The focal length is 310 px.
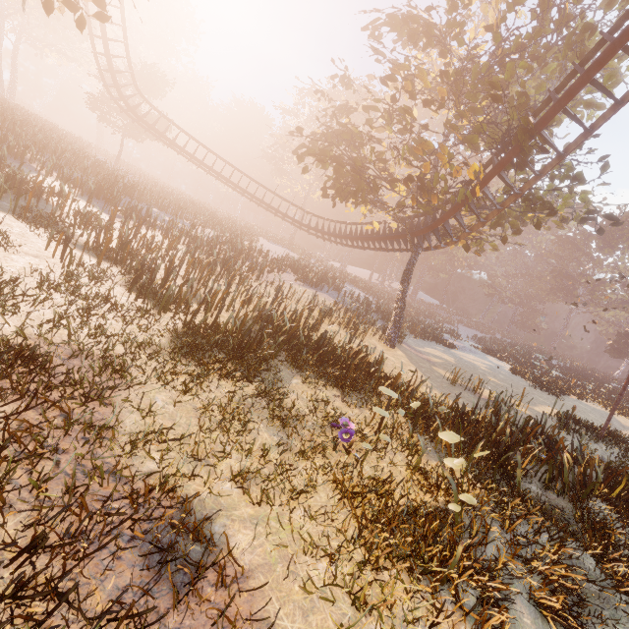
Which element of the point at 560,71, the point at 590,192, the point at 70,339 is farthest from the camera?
the point at 590,192

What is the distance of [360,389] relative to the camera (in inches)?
420

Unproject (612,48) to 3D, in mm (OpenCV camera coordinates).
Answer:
(8780, -7826, 9258)

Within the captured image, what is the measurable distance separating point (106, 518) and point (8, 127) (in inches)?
869

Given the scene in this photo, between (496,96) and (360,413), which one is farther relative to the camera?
(496,96)

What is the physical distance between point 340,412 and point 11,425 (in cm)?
682

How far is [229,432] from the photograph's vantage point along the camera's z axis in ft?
20.2

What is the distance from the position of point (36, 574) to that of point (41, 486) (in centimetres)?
100

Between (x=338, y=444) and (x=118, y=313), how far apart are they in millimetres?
6397

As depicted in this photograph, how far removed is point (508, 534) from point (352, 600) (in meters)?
4.03

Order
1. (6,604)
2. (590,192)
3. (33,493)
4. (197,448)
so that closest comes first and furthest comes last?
(6,604)
(33,493)
(197,448)
(590,192)

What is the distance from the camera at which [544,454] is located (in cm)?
1062

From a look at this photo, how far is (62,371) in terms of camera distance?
4.80m

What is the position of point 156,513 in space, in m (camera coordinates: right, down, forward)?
(-2.01, 2.54, 4.01)

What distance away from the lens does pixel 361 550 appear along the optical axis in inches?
179

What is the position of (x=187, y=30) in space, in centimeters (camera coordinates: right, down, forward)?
(-2980, -6638, 7362)

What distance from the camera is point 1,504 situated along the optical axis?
3.22 meters

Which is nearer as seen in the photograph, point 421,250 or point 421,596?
point 421,596

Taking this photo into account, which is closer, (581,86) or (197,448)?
(197,448)

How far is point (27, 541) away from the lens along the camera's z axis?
307cm

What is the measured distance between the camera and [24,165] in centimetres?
1505

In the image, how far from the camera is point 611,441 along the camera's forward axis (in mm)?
15531

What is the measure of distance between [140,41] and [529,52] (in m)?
61.8
